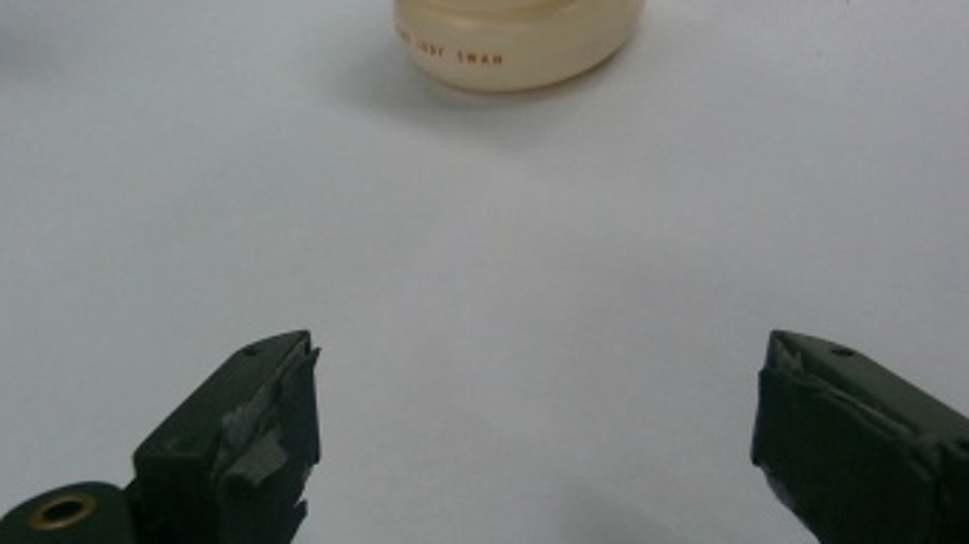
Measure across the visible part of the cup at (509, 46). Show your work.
Real size ≈ 8.3 cm
Edges: (408, 46), (622, 46)
Size in the image = 622 - 408 = 214 px
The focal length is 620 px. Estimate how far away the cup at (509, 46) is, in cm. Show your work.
Depth = focal length * real size / size in the image = 620 * 8.3 / 214 = 24.0 cm
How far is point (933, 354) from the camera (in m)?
0.155
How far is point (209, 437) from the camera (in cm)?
6.9
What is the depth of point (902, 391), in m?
0.077
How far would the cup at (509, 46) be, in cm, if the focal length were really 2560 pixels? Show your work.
Depth = focal length * real size / size in the image = 2560 * 8.3 / 214 = 99.3 cm
